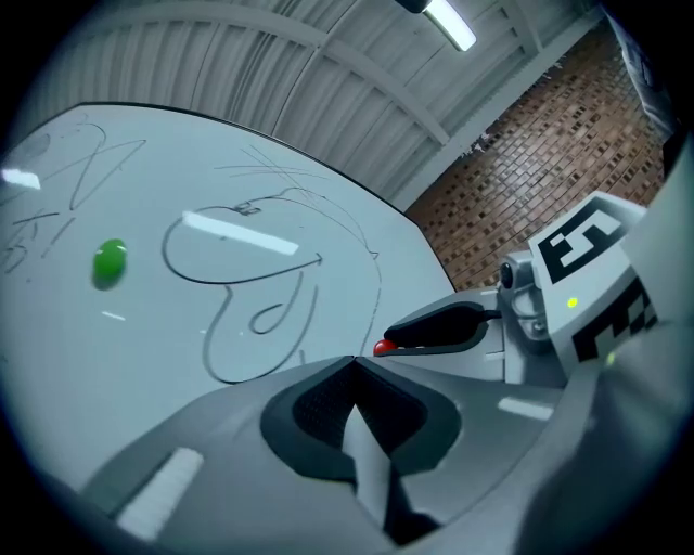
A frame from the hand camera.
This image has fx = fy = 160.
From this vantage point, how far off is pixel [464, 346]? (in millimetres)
Around 84 millimetres.
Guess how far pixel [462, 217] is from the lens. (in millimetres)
Around 1056 millimetres.
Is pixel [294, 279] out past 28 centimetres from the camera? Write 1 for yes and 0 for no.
0
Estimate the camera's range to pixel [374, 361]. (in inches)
Around 3.8 inches.
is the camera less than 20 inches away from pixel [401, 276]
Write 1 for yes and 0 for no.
1
